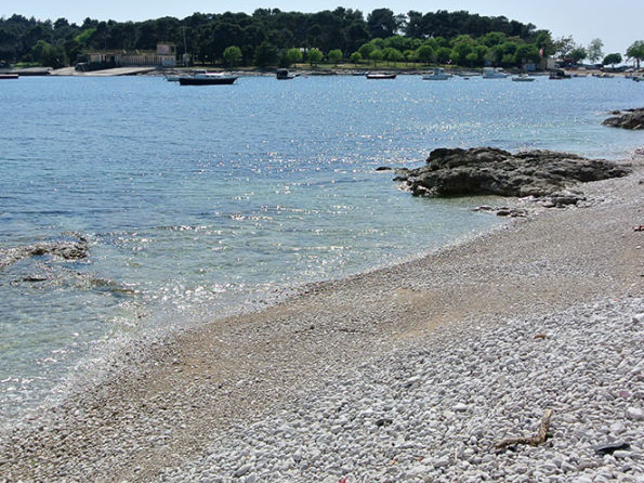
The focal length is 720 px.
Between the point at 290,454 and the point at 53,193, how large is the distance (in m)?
29.7

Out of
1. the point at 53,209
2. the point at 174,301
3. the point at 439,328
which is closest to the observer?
the point at 439,328

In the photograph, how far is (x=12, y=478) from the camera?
35.0ft

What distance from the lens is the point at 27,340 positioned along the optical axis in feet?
53.3

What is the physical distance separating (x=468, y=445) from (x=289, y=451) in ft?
8.31

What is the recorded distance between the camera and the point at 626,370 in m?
10.1

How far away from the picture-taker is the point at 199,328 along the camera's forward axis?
54.8 feet

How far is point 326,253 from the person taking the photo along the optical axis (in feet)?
78.6

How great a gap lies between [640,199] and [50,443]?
22917mm

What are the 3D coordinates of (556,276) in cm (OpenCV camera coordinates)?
(587, 88, 1800)

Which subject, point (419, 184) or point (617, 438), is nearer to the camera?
point (617, 438)

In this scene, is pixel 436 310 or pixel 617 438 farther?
pixel 436 310

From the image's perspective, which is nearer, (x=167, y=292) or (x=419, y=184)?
(x=167, y=292)

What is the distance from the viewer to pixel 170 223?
1135 inches

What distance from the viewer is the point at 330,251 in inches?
955

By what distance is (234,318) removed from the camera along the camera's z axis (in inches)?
679

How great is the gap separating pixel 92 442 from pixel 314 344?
16.5 ft

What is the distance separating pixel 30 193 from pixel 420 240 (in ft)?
68.5

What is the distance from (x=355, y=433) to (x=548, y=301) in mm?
7433

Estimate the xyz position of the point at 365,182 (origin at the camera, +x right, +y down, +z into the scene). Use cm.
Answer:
(236, -322, 3953)

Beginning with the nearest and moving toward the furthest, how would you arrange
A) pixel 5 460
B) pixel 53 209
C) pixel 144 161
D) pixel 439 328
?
pixel 5 460, pixel 439 328, pixel 53 209, pixel 144 161

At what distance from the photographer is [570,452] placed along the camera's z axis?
325 inches

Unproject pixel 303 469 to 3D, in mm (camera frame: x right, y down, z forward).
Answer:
(-242, 2984, 9318)
